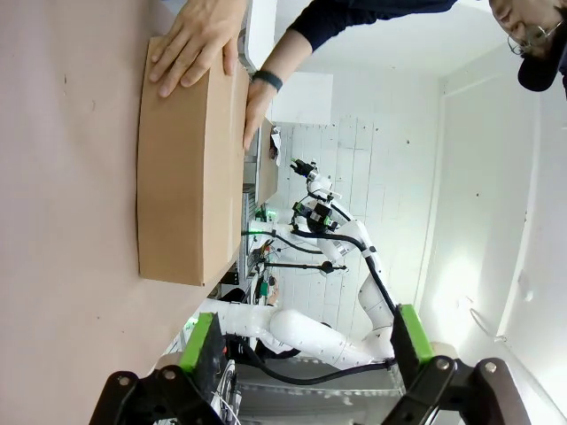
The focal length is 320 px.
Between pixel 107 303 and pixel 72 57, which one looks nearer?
pixel 72 57

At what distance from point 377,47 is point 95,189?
272.2cm

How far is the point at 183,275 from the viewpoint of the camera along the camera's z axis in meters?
0.428

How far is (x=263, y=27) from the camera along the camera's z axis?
48.93 inches

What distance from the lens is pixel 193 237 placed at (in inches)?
16.48

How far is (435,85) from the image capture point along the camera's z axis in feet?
9.531

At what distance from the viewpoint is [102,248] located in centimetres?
33.9

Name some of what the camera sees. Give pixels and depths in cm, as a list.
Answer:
- box (182, 169): 40.4 cm

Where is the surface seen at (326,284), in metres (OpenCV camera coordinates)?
(0.486, 0.760, 3.555)

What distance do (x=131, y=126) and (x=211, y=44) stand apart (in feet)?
0.484

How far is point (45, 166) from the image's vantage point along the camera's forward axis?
235mm

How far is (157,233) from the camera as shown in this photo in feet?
1.389

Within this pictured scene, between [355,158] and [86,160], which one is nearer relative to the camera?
[86,160]

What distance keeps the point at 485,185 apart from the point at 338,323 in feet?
7.522

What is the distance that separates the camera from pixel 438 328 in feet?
9.026

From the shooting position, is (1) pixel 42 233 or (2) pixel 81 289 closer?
(1) pixel 42 233

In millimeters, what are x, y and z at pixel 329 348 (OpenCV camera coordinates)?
(142, 407, 937)
